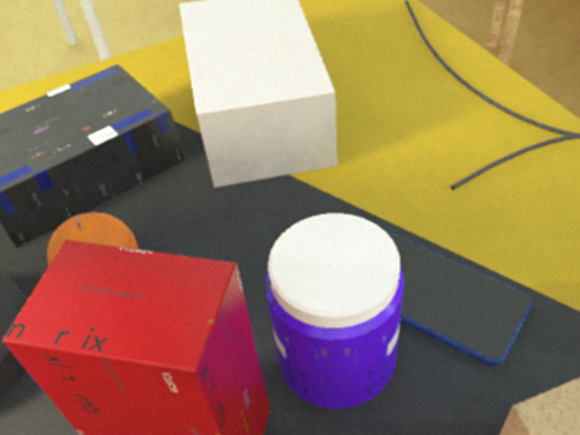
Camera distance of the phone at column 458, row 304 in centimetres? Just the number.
45.2

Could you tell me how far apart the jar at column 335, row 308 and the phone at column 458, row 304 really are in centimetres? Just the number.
15.8

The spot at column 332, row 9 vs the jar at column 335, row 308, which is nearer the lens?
jar at column 335, row 308

